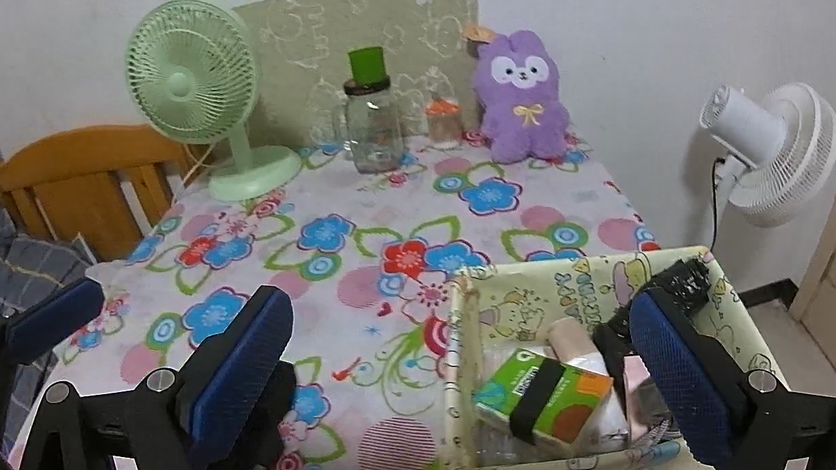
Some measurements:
Reading the picture like a line of English text, which of the purple plush rabbit or the white fan located at [780, 140] would you reach last?
the white fan
If a pointer moved straight across the picture from right to left, would it pass the purple plush rabbit before the white fan located at [780, 140]?
no
